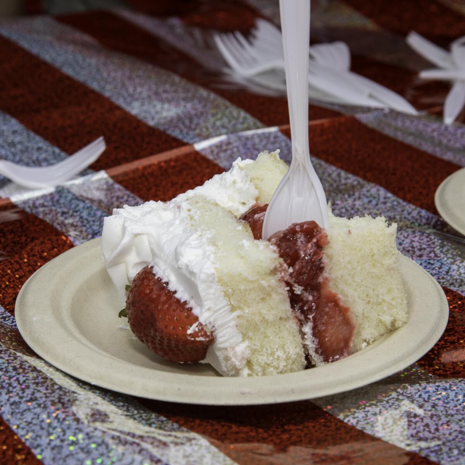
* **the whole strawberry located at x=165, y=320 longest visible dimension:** 42 millimetres.
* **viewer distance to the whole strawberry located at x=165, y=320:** 415 millimetres.
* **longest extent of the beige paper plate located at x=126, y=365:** 161 millimetres.
